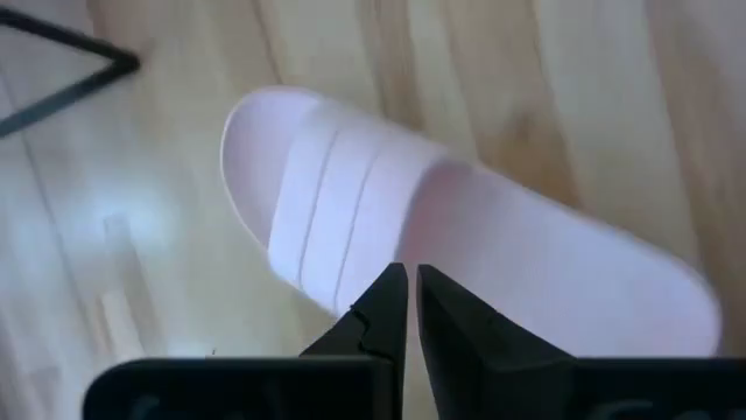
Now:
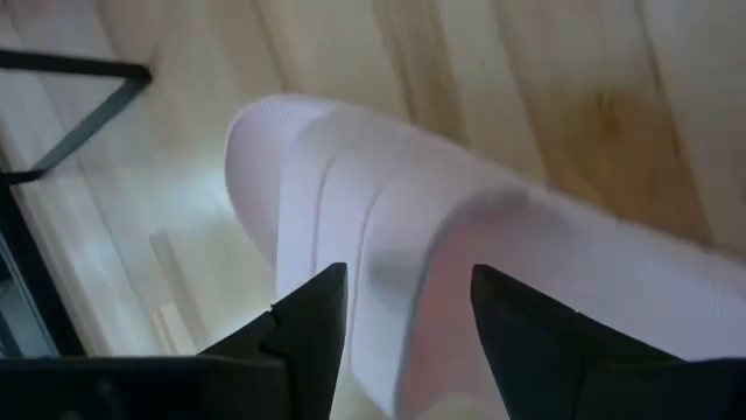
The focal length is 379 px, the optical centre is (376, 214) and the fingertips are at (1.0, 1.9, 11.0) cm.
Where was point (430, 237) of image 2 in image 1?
[407, 201]
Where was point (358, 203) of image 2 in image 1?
[357, 172]
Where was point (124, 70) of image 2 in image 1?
[109, 51]
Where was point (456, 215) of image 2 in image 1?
[423, 181]
